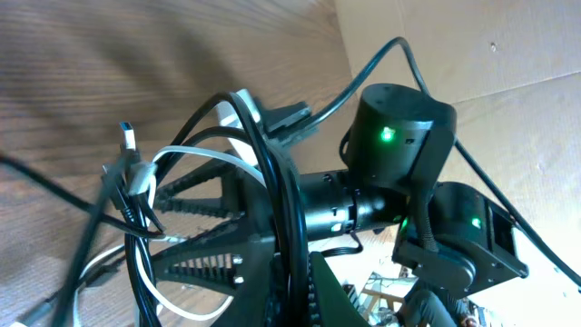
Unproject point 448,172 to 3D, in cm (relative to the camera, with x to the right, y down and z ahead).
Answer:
(44.3, 2.4, 83.8)

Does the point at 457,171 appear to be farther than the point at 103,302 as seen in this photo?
Yes

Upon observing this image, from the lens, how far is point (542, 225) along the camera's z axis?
765mm

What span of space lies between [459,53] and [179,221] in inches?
30.85

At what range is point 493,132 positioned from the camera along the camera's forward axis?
766mm

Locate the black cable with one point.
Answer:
[271,163]

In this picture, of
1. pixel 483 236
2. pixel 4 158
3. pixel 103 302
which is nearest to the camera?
pixel 483 236

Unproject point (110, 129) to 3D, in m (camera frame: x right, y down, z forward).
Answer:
(-0.198, -0.037, 0.318)

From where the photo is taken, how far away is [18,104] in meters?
0.258

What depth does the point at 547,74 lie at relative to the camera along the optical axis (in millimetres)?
685

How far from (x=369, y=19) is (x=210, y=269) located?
86.0cm

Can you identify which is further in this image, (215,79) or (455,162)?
(455,162)

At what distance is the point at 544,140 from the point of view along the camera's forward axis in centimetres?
71.9

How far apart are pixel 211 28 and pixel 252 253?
39.8cm

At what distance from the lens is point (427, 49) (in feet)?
2.608

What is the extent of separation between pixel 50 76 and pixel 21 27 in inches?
1.80

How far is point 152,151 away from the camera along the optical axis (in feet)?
1.157

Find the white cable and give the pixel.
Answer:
(195, 151)

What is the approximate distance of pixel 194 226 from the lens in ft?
1.262
